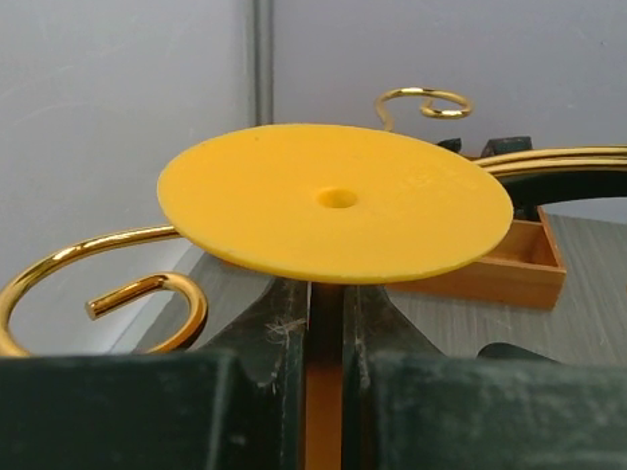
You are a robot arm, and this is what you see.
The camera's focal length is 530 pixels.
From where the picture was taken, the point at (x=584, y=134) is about 68.6 cm away.
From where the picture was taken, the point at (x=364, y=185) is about 11.5 cm away.
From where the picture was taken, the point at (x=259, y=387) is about 4.3 cm away.
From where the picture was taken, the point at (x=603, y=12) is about 60.7 cm away.
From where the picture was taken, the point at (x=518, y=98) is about 68.1 cm away.
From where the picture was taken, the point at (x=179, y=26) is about 51.1 cm away.
